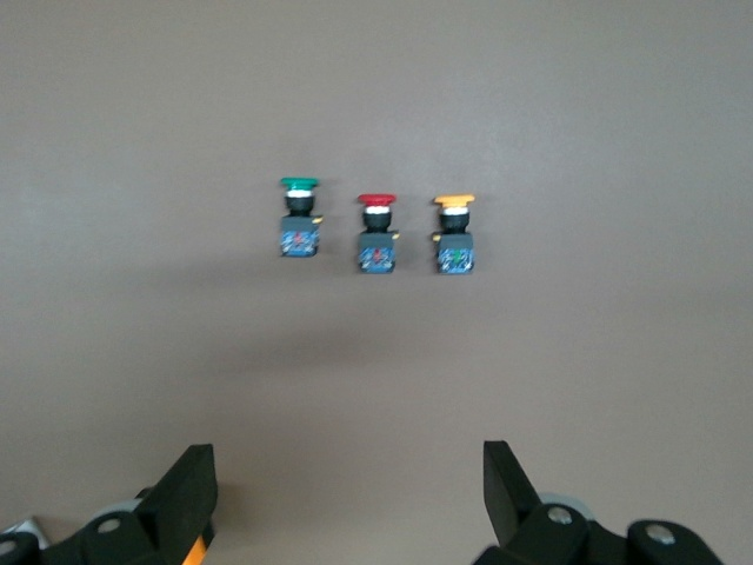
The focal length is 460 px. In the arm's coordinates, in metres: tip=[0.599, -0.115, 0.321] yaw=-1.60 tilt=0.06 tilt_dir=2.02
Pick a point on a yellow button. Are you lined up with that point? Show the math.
Yellow button: at (453, 230)
Where the gripper would land: (382, 295)
Offset right in the image ≈ 0.074 m
Offset up in the image ≈ 0.070 m
Image right, in the arm's axes = (cos(yaw), sin(yaw)) = (cos(-1.60), sin(-1.60)) = (-0.029, -1.000)
Image up, in the arm's axes = (-sin(yaw), cos(yaw)) = (1.000, -0.029)
Move = offset right * image right + offset up * image up = 0.074 * (-0.029, -1.000) + 0.070 * (1.000, -0.029) = (0.068, -0.076) m
New position = tip + move = (0.599, -0.115) + (0.068, -0.076) = (0.667, -0.191) m
Length of the move = sqrt(0.068^2 + (-0.076)^2) = 0.102 m
Lined up (within 0.02 m)? 0.102 >= 0.02, so no
